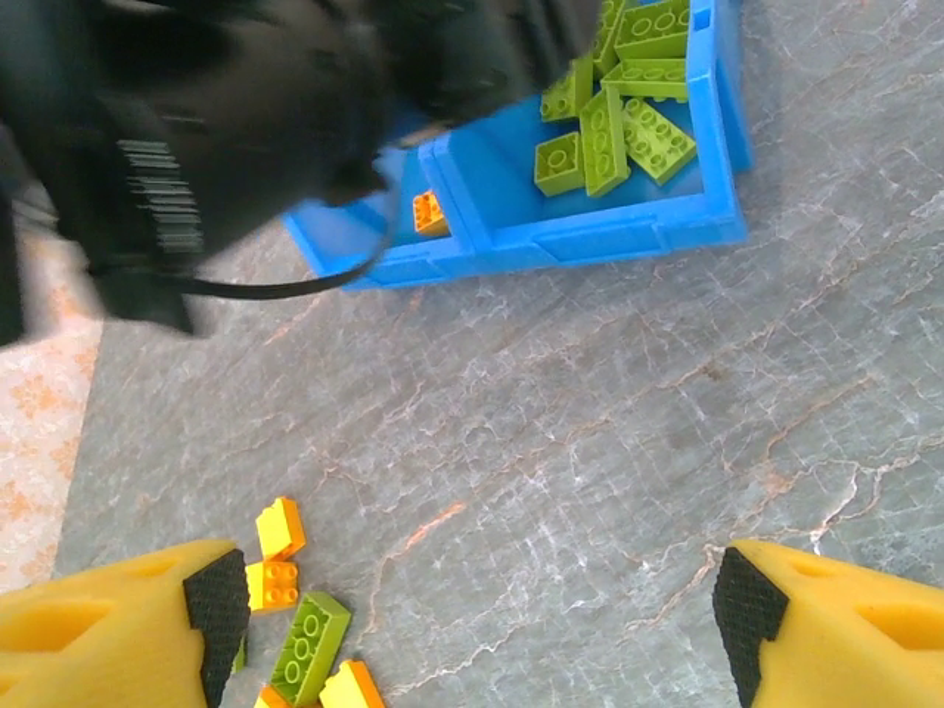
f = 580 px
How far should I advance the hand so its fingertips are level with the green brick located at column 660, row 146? About 12.4 inches
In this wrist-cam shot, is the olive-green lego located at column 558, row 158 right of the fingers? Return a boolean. True
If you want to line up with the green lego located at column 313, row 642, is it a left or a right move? Left
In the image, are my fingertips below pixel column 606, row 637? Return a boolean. False
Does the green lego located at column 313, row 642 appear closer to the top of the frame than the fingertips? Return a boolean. False
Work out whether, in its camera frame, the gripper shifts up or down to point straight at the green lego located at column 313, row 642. Down
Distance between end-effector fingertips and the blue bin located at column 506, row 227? About 11.2 inches
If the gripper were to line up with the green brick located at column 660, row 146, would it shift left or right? Right
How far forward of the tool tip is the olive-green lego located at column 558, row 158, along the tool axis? About 13.7 inches
